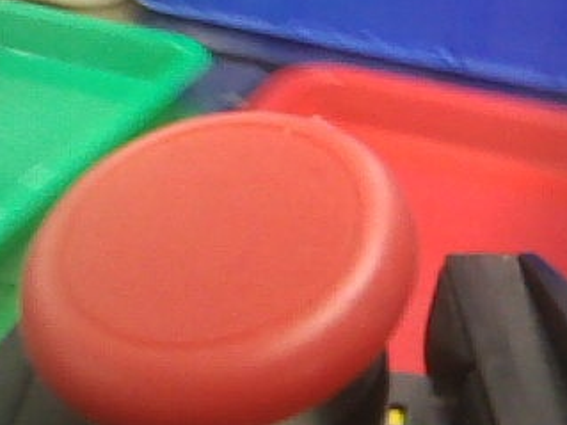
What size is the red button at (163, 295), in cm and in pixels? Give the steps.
Real span ≈ 3.7 cm
Opposite edges: (28, 344), (406, 209)
Apparent span = √((406 - 28)² + (344 - 209)²) = 401 px
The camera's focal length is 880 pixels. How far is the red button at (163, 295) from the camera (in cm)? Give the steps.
Depth = focal length × real span / apparent span = 880 × 3.7 / 401 = 8.1 cm
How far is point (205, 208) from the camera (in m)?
0.085
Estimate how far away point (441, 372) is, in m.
0.099
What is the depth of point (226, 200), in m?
0.086
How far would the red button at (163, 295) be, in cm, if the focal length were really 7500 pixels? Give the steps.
Depth = focal length × real span / apparent span = 7500 × 3.7 / 401 = 69.2 cm
